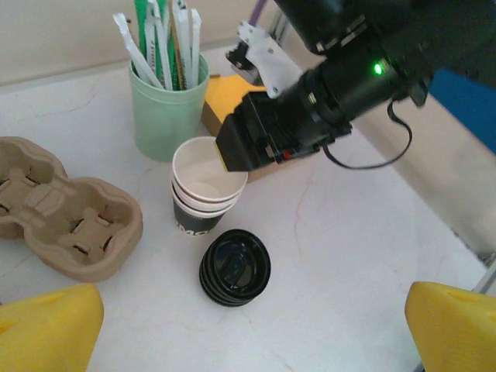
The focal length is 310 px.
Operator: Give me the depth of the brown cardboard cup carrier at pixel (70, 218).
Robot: 365 mm
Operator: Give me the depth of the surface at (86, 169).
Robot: 464 mm
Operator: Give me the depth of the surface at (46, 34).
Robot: 499 mm
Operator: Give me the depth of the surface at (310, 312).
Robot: 443 mm
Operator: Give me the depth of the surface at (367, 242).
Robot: 532 mm
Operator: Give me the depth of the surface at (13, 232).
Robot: 342 mm
